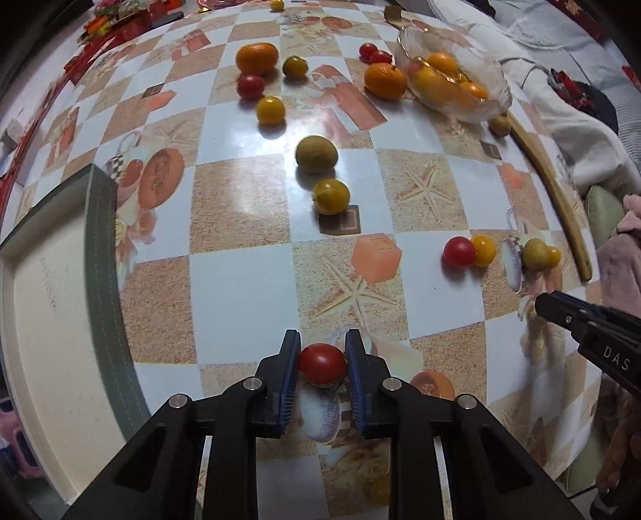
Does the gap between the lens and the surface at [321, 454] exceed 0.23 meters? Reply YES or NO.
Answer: NO
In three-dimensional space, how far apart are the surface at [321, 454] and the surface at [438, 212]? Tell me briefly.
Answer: I'd say 0.177 meters.
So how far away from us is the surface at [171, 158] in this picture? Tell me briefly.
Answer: 0.145 meters from the camera.
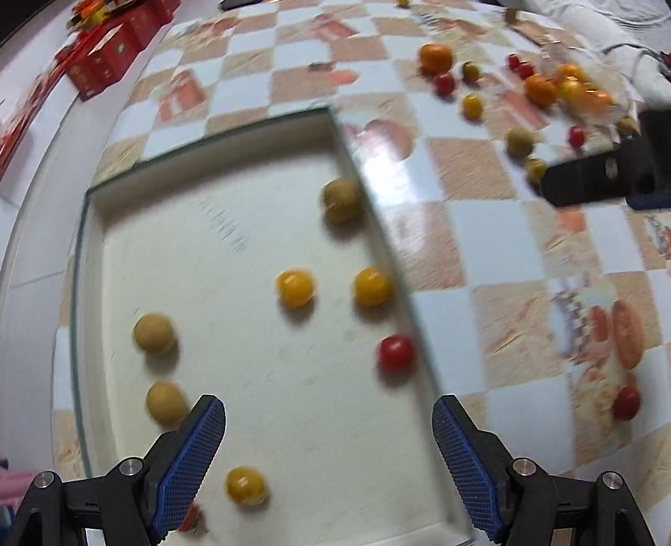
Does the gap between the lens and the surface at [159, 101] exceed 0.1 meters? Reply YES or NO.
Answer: YES
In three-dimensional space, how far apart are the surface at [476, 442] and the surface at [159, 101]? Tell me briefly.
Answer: I'd say 0.406 meters.
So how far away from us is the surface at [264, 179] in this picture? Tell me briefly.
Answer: 0.236 meters from the camera.
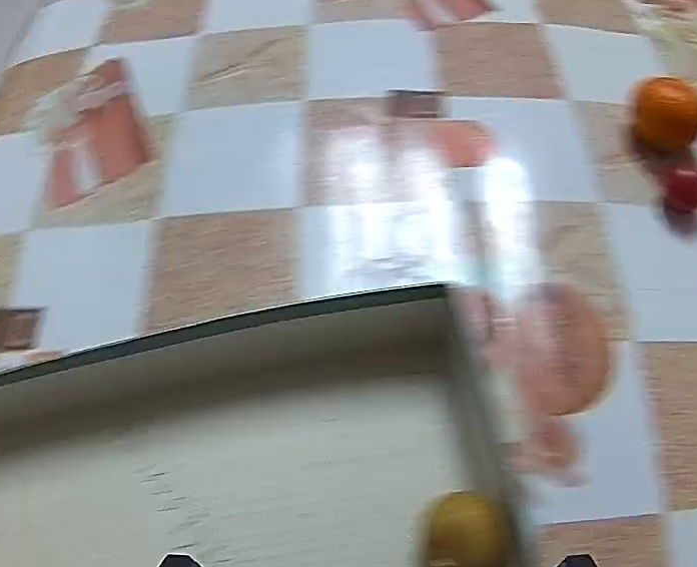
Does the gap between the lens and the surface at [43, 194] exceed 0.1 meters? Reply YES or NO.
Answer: YES
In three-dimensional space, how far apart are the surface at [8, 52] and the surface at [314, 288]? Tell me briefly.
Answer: I'd say 1.486 meters.
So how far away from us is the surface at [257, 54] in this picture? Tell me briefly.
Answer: 0.311 meters from the camera.
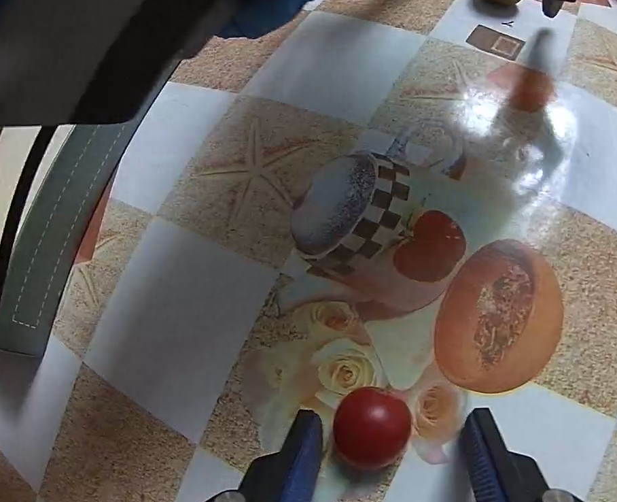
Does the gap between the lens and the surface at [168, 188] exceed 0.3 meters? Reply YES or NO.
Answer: NO
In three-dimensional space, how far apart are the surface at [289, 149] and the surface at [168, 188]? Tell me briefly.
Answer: I'd say 0.053 meters.
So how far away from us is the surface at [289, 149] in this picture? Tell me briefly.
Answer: 0.163 meters from the camera.
